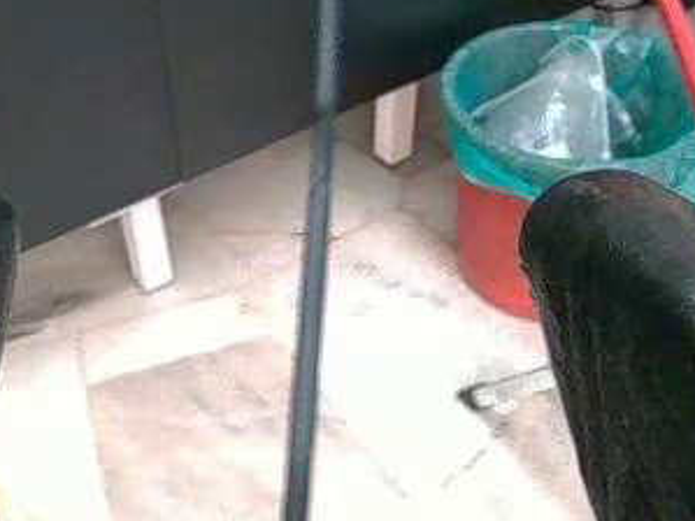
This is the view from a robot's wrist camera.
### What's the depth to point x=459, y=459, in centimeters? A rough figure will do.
Point x=459, y=459 sits about 104 centimeters away.

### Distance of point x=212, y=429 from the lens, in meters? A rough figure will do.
About 1.06 meters.

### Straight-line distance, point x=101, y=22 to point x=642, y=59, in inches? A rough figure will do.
Straight line: 24 inches.

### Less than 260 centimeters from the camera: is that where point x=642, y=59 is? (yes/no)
yes

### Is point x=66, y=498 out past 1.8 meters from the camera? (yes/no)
no

